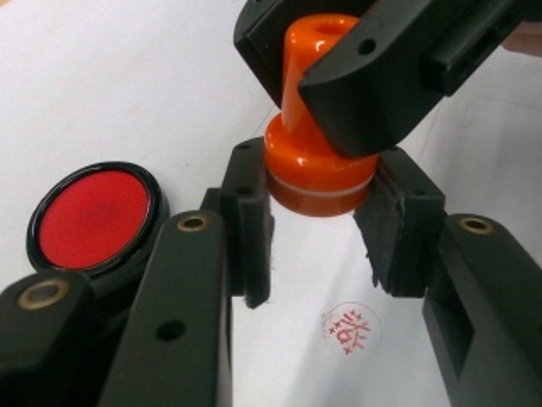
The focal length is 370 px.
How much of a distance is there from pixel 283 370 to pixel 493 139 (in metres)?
0.158

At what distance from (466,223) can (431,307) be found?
20 mm

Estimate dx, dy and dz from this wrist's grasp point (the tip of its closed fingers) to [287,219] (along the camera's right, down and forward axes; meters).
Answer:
(-0.002, 0.013, 0.076)

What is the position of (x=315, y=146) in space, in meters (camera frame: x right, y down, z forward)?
(0.011, -0.013, 0.086)

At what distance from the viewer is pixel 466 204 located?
172 millimetres

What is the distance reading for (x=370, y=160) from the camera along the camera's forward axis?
0.290 ft

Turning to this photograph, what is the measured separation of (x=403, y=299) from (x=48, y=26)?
0.347 meters

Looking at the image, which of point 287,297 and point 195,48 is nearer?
point 287,297

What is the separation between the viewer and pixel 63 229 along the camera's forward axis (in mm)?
185

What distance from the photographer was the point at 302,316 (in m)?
0.157

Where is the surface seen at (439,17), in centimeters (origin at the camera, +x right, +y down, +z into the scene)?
(3.5, -3.9, 7.5)

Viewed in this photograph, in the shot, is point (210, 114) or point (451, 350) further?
point (210, 114)

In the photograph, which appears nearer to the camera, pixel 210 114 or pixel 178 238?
pixel 178 238

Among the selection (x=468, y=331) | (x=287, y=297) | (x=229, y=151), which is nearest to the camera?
(x=468, y=331)

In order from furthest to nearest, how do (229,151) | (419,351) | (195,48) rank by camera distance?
(195,48) > (229,151) > (419,351)

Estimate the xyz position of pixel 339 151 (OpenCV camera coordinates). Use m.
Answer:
(0.016, -0.012, 0.084)

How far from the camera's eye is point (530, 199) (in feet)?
0.553

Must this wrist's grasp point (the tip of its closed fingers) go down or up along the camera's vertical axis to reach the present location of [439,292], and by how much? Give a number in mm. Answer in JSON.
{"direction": "down", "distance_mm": 23}

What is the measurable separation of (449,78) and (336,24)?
28 mm

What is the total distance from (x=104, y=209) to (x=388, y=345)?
148 millimetres

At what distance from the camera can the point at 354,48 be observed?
0.071 meters

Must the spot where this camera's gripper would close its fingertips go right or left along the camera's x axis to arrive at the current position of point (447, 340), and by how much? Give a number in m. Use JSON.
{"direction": "right", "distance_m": 0.025}

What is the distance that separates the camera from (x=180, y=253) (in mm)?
67

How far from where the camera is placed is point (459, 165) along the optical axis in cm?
18.5

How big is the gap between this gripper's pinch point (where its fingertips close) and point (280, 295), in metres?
0.072

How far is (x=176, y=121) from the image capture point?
0.232 meters

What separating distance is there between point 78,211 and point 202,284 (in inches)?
6.18
